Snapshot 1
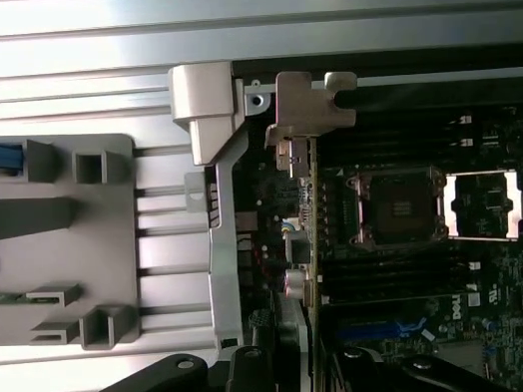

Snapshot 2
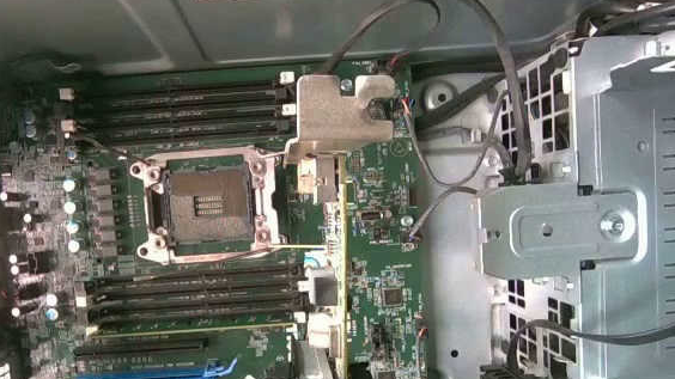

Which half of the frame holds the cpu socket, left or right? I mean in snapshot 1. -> Right.
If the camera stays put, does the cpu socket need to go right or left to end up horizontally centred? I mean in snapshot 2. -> Right.
